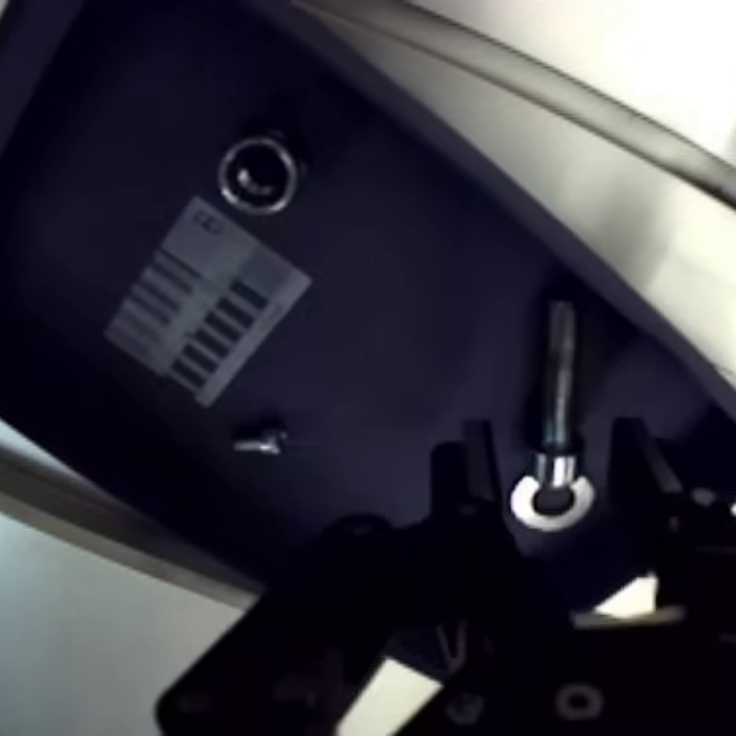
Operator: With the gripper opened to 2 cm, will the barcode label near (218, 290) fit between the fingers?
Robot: Nope.
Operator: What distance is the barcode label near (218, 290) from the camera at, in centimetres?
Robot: 18 cm.
